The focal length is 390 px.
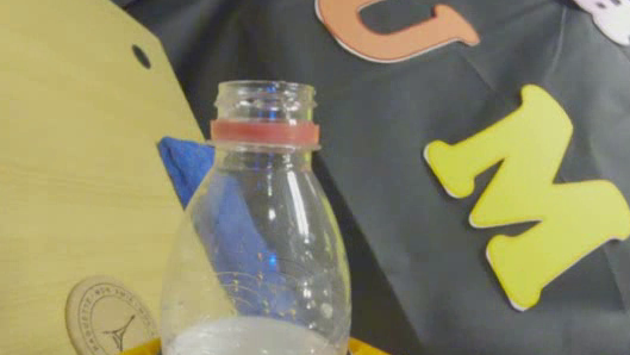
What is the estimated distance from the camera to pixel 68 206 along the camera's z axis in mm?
265

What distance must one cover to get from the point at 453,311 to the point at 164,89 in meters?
0.692

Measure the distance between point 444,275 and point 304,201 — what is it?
528mm

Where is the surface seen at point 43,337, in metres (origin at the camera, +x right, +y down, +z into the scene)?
(-0.159, 0.112, 0.168)

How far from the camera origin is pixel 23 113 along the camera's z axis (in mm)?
265

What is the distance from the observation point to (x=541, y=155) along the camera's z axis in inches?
23.21

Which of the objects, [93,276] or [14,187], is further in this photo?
[93,276]

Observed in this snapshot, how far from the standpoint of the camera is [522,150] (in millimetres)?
600

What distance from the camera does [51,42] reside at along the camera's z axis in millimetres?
372

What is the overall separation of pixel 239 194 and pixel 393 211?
535 millimetres

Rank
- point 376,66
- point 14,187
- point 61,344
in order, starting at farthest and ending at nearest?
point 376,66, point 14,187, point 61,344

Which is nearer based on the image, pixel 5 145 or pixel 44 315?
pixel 44 315

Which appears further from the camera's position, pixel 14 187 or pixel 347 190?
pixel 347 190

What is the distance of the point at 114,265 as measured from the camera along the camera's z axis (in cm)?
27.7

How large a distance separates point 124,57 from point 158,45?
31.6 cm

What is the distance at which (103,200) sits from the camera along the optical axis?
316 millimetres

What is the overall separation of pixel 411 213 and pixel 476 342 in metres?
0.262

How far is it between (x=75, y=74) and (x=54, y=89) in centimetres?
7.5

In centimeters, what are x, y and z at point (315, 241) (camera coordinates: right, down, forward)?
(0.0, 2.0, 10.3)

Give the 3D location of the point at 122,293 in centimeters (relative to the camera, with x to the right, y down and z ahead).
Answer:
(-15.0, 10.6, 26.2)

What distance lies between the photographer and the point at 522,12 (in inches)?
27.73

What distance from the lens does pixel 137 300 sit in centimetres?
27.4

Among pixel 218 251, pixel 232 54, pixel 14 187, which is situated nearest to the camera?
pixel 218 251
